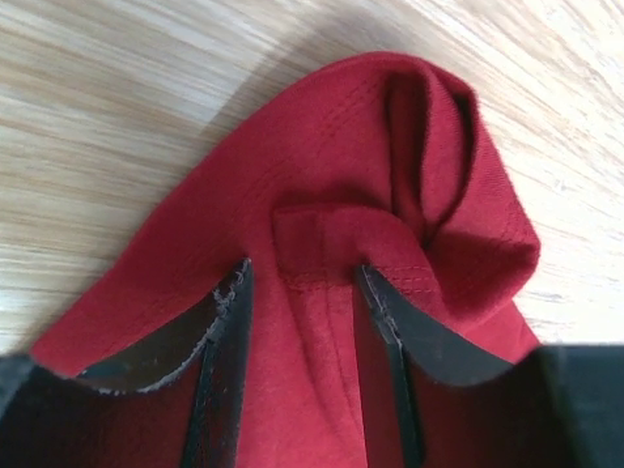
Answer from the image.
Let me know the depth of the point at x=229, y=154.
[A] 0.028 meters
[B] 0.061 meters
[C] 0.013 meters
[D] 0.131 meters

[D]

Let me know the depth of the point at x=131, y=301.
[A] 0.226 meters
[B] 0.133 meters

[B]

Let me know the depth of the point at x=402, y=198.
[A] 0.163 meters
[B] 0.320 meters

[A]

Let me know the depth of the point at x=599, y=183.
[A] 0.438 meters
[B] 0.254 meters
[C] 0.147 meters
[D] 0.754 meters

[B]

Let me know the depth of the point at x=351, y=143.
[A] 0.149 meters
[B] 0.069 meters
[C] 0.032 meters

[A]

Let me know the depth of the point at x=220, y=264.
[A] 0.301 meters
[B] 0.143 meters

[B]

